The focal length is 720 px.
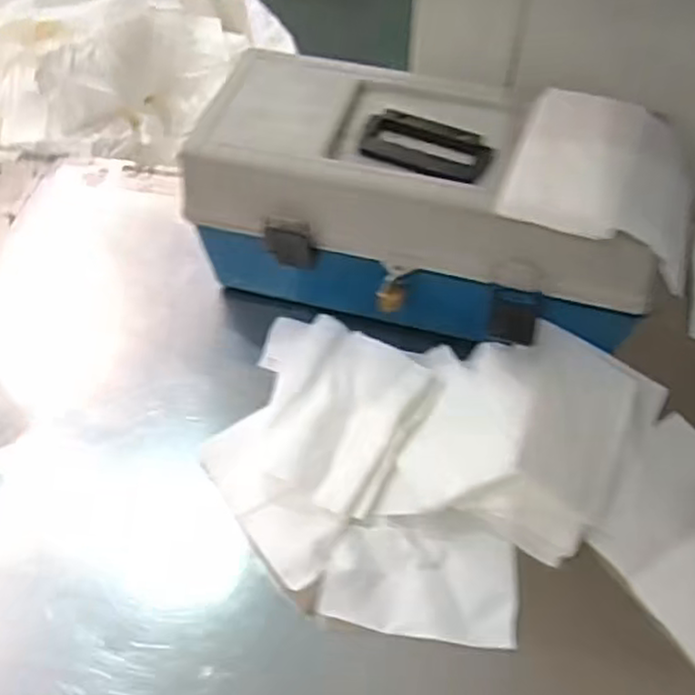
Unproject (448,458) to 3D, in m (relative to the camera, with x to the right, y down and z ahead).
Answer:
(0.082, 0.091, 0.586)

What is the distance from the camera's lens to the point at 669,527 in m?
0.59

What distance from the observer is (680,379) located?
68.8cm

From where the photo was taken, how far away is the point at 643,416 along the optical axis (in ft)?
2.08

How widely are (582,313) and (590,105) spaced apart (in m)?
0.17

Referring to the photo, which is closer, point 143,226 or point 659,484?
point 659,484

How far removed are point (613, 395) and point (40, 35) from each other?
1.38 meters

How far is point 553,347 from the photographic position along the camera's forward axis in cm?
62.2

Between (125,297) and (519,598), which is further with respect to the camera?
(125,297)

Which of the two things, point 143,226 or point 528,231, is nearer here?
point 528,231

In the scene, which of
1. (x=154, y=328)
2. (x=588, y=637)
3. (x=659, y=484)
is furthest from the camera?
(x=154, y=328)

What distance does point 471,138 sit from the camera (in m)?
0.61

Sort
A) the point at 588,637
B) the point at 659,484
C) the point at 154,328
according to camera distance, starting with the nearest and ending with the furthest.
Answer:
the point at 588,637 < the point at 659,484 < the point at 154,328

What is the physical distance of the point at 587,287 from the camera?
576 mm

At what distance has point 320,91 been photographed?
638 mm

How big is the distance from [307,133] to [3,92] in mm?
1096

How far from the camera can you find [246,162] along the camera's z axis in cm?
59.6

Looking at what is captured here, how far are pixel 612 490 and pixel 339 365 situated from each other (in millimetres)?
250

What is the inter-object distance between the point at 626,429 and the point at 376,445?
220mm

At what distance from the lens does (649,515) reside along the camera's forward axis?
0.59m

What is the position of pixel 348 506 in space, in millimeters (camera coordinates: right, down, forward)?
(1, 127, 574)

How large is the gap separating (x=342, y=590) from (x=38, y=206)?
0.56m

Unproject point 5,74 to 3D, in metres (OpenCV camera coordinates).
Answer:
(-0.678, -0.543, 1.426)
